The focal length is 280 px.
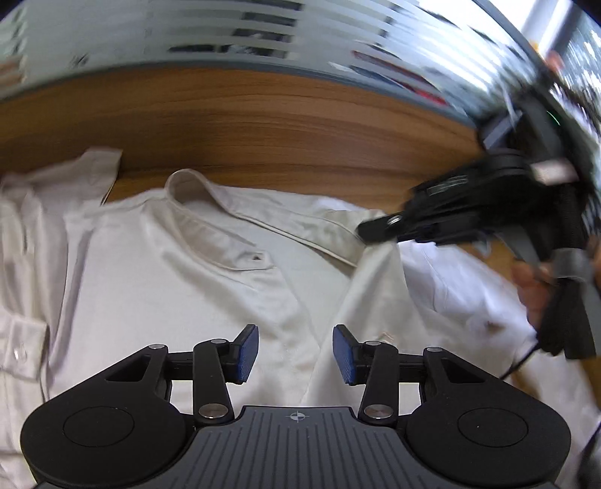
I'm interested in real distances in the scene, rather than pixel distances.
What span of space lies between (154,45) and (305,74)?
178 millimetres

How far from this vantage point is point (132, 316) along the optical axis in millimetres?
199

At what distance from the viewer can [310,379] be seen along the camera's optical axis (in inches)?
7.86

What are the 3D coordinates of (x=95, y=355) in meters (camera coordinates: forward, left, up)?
(0.168, 0.160, -0.075)

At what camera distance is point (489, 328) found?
10.98 inches

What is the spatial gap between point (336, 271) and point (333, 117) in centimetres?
20.7

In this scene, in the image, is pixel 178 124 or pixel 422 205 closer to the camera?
pixel 422 205

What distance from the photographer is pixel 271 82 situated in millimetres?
278

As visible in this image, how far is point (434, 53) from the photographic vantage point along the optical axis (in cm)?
28.1

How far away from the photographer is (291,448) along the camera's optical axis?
48 millimetres

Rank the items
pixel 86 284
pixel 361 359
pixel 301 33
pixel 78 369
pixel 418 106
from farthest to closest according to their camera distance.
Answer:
pixel 418 106 > pixel 301 33 > pixel 86 284 > pixel 78 369 > pixel 361 359

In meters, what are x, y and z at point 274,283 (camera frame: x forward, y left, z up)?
(0.253, 0.023, -0.021)

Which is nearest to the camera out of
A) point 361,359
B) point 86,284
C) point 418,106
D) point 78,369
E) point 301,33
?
point 361,359

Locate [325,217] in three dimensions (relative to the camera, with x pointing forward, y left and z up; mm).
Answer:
(312, -28, 47)

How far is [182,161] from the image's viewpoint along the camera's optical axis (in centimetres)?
32.1

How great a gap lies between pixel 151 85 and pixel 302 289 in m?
0.272

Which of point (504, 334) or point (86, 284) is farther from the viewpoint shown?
point (504, 334)

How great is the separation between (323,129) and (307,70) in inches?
3.51

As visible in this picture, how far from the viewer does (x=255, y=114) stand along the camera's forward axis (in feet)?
1.001

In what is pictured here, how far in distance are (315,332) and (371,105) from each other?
0.301m

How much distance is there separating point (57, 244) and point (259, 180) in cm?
24.7

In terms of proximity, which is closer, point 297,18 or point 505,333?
point 297,18

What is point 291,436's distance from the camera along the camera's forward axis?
52 millimetres
